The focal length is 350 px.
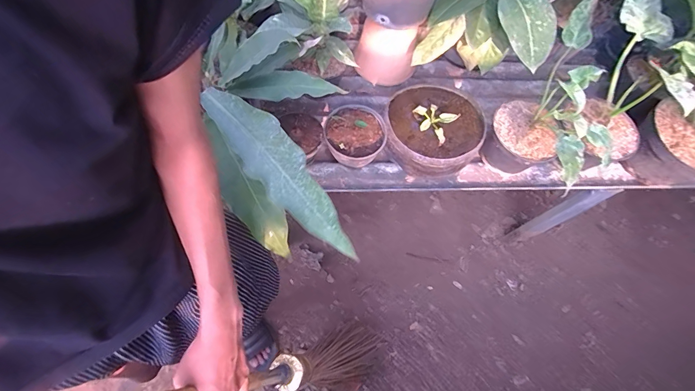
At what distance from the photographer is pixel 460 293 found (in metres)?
1.316

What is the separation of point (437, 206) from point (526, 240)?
38.0 centimetres

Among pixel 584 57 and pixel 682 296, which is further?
pixel 682 296

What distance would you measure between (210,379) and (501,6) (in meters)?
0.897

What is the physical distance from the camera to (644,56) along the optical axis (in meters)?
0.931

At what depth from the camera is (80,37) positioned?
16.3 cm

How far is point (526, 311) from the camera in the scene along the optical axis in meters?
1.295

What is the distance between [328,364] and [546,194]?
1194mm

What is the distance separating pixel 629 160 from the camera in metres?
0.869

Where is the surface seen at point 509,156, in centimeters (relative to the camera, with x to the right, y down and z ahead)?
(37.6, -9.1, 81.3)

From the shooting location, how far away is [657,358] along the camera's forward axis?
47.45 inches

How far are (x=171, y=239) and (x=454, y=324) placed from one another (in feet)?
3.730

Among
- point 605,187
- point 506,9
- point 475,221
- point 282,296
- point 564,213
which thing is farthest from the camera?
point 475,221

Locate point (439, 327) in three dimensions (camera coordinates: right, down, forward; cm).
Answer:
(32.9, 47.5, 125.6)

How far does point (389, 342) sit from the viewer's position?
1.222 m

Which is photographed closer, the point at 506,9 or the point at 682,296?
the point at 506,9

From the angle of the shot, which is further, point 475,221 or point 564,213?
point 475,221

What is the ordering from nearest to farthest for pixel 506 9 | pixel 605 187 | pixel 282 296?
pixel 506 9
pixel 605 187
pixel 282 296

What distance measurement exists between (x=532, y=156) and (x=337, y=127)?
453mm

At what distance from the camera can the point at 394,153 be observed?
82.3 cm

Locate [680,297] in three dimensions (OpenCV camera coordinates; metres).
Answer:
(1.241, 0.382, 1.304)

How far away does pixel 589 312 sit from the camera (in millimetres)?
1286

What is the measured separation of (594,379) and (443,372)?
0.508 metres
